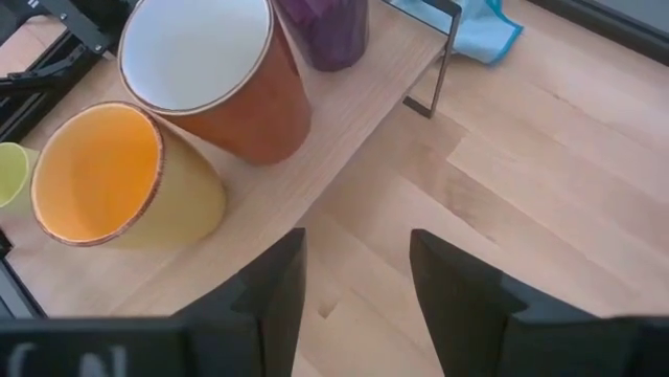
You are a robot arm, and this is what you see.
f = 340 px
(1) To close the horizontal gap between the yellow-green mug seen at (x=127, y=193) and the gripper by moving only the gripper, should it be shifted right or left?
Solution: left
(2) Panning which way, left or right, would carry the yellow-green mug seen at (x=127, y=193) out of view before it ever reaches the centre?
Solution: right
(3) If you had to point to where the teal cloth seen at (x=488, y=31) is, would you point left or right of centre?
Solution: right
